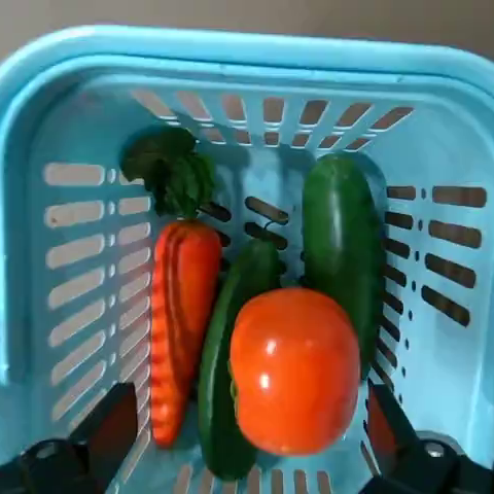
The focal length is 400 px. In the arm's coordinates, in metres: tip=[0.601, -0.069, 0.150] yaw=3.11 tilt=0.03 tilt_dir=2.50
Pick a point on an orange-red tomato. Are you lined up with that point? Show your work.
Orange-red tomato: at (296, 372)
Going straight down, the gripper lands at: (257, 349)
Error right in the picture ~ 0.018 m
Error up in the picture ~ -0.009 m
Picture right, in the arm's axes = (cos(yaw), sin(yaw)) = (cos(3.11), sin(3.11)) = (-1.000, 0.032)
Picture up, in the arm's axes = (-sin(yaw), cos(yaw)) = (-0.032, -1.000)
Move = error right * picture right + error up * picture up = 0.018 * (-1.000, 0.032) + (-0.009) * (-0.032, -1.000) = (-0.018, 0.010) m
New position = tip + move = (0.601, -0.069) + (-0.018, 0.010) = (0.583, -0.059) m
Length of the move = sqrt((-0.018)**2 + 0.010**2) = 0.021 m
Lined up (within 0.02 m)? 0.021 >= 0.02, so no
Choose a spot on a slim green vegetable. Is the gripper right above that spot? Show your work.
Slim green vegetable: at (222, 395)
Going straight down, the gripper lands at: (257, 349)
Error right in the picture ~ -0.024 m
Error up in the picture ~ -0.054 m
Picture right, in the arm's axes = (cos(yaw), sin(yaw)) = (cos(3.11), sin(3.11)) = (-1.000, 0.032)
Picture up, in the arm's axes = (-sin(yaw), cos(yaw)) = (-0.032, -1.000)
Move = error right * picture right + error up * picture up = -0.024 * (-1.000, 0.032) + (-0.054) * (-0.032, -1.000) = (0.026, 0.053) m
New position = tip + move = (0.601, -0.069) + (0.026, 0.053) = (0.627, -0.016) m
Length of the move = sqrt(0.026**2 + 0.053**2) = 0.059 m
Lined up (within 0.02 m)? 0.059 >= 0.02, so no
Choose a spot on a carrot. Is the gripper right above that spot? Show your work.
Carrot: at (181, 320)
Going straight down, the gripper lands at: (257, 349)
Error right in the picture ~ -0.050 m
Error up in the picture ~ -0.004 m
Picture right, in the arm's axes = (cos(yaw), sin(yaw)) = (cos(3.11), sin(3.11)) = (-1.000, 0.032)
Picture up, in the arm's axes = (-sin(yaw), cos(yaw)) = (-0.032, -1.000)
Move = error right * picture right + error up * picture up = -0.050 * (-1.000, 0.032) + (-0.004) * (-0.032, -1.000) = (0.050, 0.002) m
New position = tip + move = (0.601, -0.069) + (0.050, 0.002) = (0.651, -0.067) m
Length of the move = sqrt(0.050**2 + 0.002**2) = 0.050 m
Lined up (within 0.02 m)? 0.050 >= 0.02, so no
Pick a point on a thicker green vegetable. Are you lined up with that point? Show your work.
Thicker green vegetable: at (340, 232)
Going straight down, the gripper lands at: (257, 349)
Error right in the picture ~ 0.049 m
Error up in the picture ~ 0.052 m
Picture right, in the arm's axes = (cos(yaw), sin(yaw)) = (cos(3.11), sin(3.11)) = (-1.000, 0.032)
Picture up, in the arm's axes = (-sin(yaw), cos(yaw)) = (-0.032, -1.000)
Move = error right * picture right + error up * picture up = 0.049 * (-1.000, 0.032) + 0.052 * (-0.032, -1.000) = (-0.051, -0.050) m
New position = tip + move = (0.601, -0.069) + (-0.051, -0.050) = (0.550, -0.119) m
Length of the move = sqrt((-0.051)**2 + (-0.050)**2) = 0.071 m
Lined up (within 0.02 m)? 0.071 >= 0.02, so no
